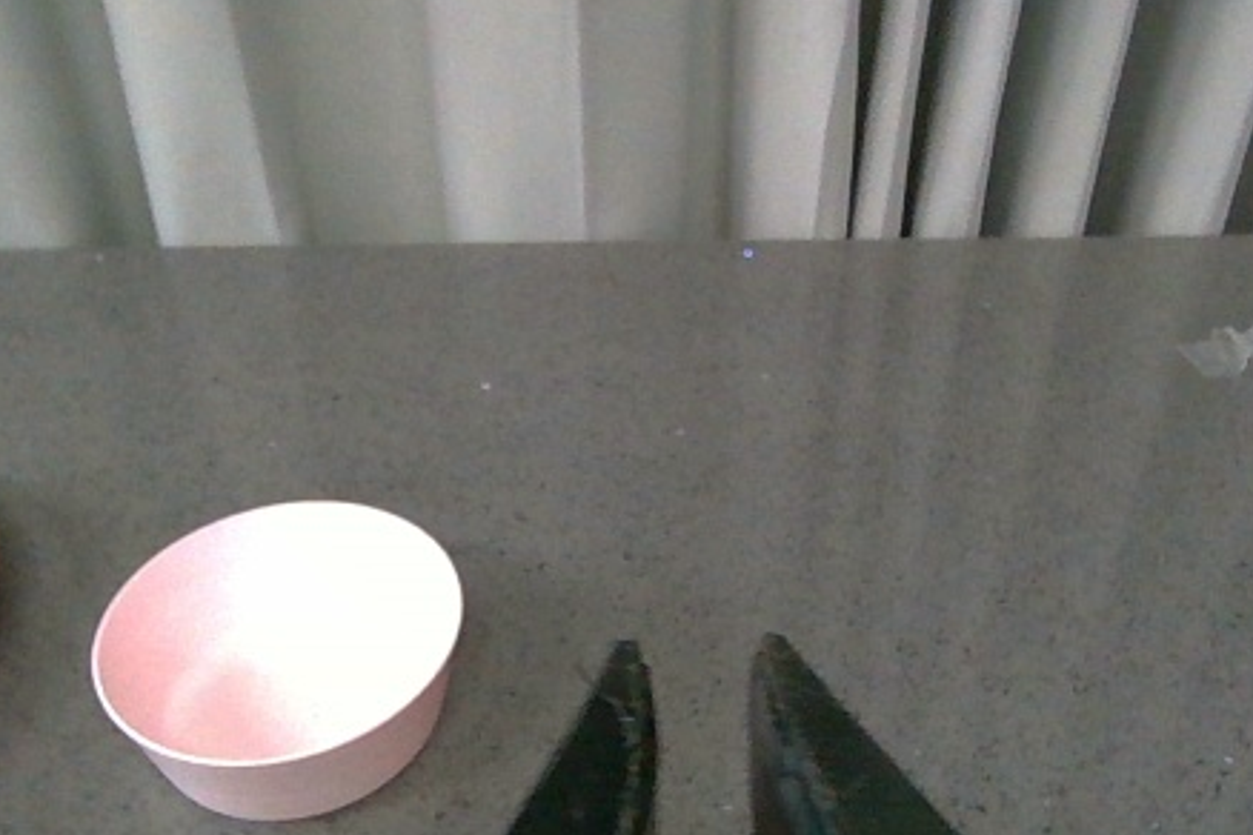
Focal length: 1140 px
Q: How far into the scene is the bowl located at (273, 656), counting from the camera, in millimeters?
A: 422mm
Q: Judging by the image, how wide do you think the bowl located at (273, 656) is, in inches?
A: 4.8in
